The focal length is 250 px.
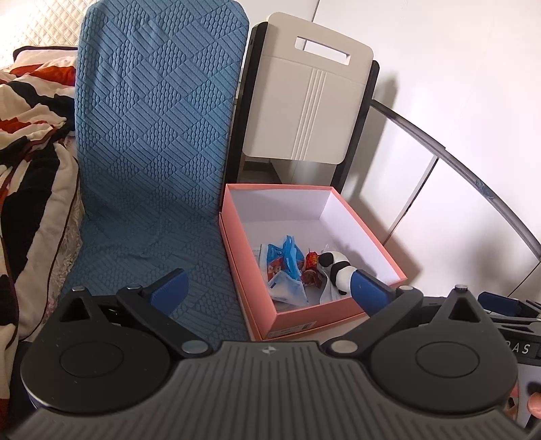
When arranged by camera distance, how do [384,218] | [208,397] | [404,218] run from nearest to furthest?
[208,397]
[404,218]
[384,218]

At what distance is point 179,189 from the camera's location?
57.8 centimetres

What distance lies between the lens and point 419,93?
0.564 meters

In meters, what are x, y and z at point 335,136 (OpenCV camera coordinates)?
(0.167, -0.199, 0.627)

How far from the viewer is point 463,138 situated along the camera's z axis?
17.53 inches

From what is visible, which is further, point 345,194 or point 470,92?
point 345,194

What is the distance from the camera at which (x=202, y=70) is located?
43.7 centimetres

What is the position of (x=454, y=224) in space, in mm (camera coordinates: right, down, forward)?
(429, 26, 480)

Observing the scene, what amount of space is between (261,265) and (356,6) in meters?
1.068

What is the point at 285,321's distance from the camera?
0.353m

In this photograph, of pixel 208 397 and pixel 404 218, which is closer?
pixel 208 397

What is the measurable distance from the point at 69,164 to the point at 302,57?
0.565m

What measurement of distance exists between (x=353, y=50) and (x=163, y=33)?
0.432 meters

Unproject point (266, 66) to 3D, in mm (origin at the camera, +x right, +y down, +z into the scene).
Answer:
(-10, -307, 472)

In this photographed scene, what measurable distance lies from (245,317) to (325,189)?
0.405 metres

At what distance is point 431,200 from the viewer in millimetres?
541

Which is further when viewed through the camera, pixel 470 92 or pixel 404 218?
pixel 404 218

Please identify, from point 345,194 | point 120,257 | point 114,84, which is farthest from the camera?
point 345,194

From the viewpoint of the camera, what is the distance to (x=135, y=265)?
46.7 cm

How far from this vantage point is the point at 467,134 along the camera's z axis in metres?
0.434

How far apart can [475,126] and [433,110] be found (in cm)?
14.0

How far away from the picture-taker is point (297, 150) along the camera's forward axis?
61.5cm

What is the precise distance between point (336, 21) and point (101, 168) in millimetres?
1125
